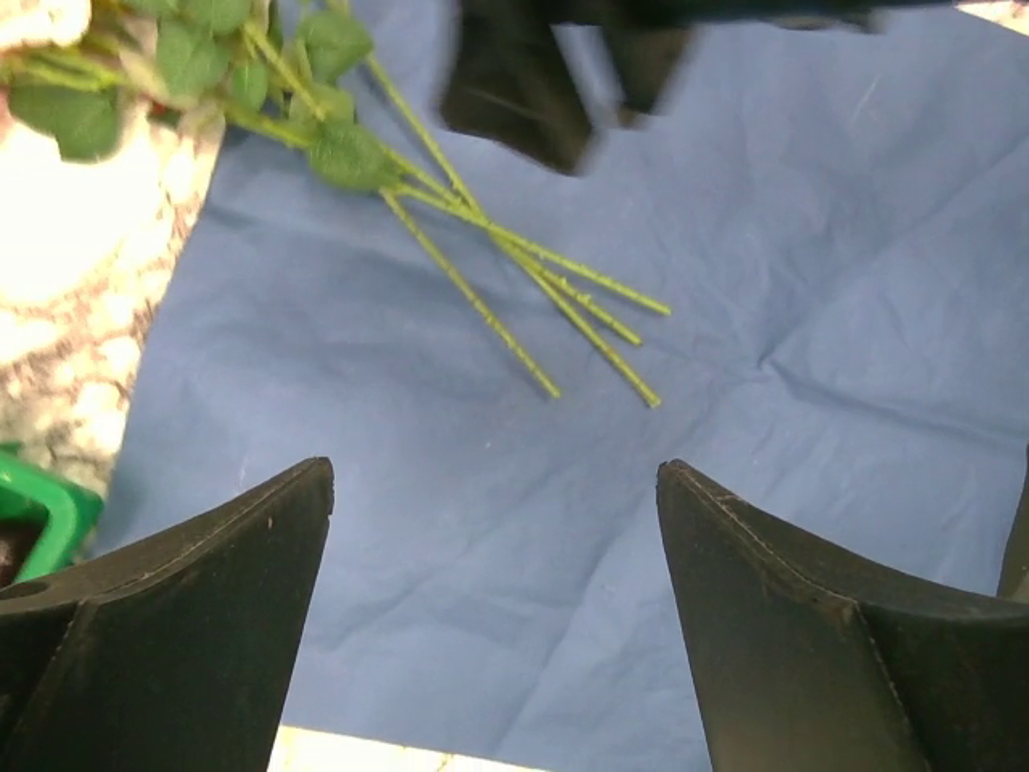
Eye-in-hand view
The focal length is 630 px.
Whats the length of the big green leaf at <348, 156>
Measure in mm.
Around 47 mm
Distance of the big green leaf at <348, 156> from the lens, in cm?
Around 33.8 cm
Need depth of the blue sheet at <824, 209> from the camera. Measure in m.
Around 0.432 m
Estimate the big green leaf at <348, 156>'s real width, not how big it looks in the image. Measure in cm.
Around 3.2 cm
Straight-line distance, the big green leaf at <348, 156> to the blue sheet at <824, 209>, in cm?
Around 31.7 cm
